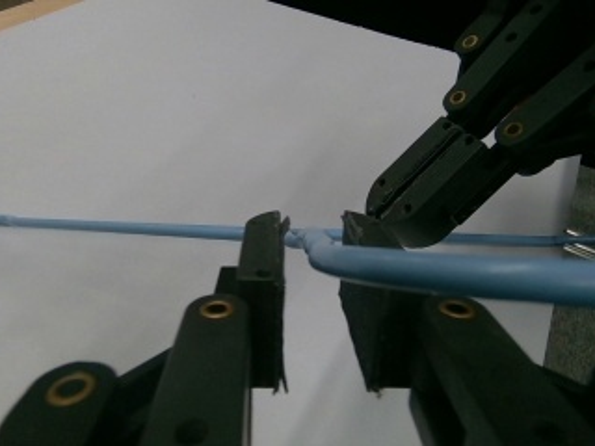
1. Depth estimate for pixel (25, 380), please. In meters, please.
about 0.163 meters
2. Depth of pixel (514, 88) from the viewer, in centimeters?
about 13.8 centimeters
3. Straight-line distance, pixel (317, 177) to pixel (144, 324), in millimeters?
about 140 millimeters
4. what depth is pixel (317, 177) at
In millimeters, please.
about 266 millimeters
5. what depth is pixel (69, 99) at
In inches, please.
about 11.8 inches
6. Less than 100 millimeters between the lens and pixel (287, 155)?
no
